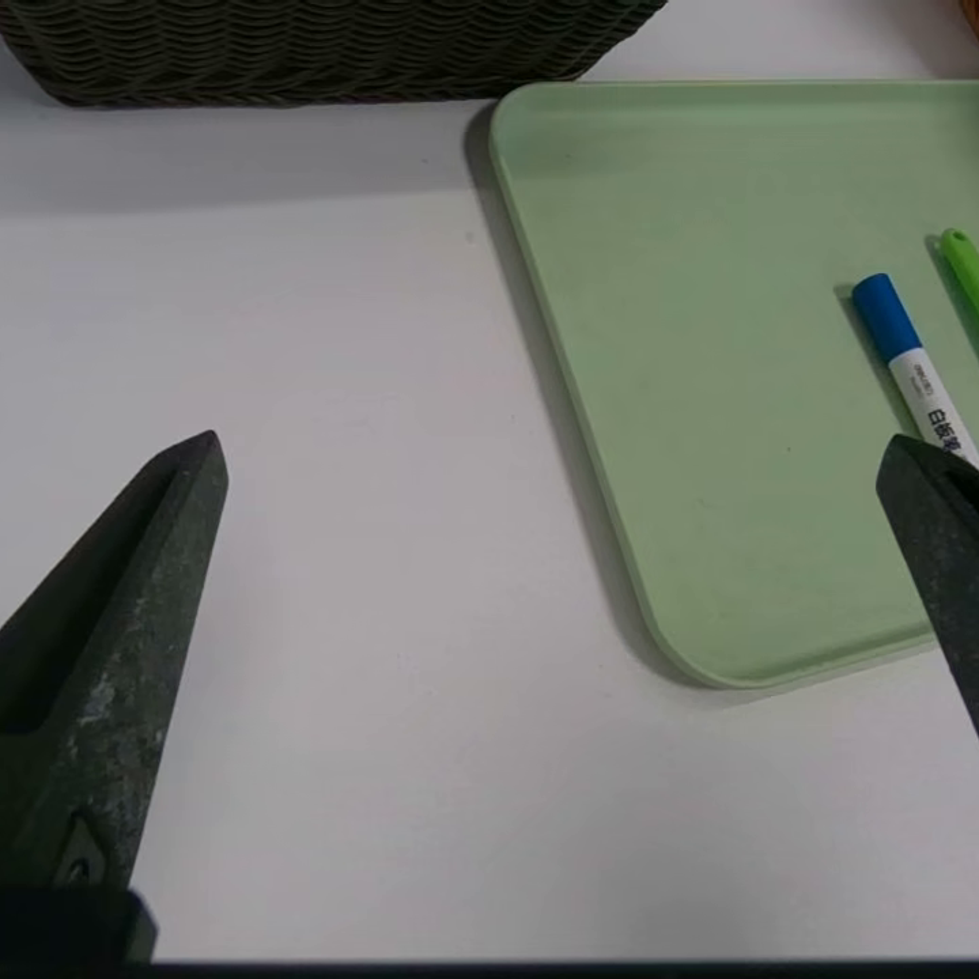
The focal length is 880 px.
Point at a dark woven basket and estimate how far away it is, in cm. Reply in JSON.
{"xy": [112, 52], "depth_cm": 30.4}
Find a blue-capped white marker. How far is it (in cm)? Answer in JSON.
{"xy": [873, 294], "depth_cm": 37.6}
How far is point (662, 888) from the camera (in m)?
0.28
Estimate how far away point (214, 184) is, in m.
0.34
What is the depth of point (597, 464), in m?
0.32
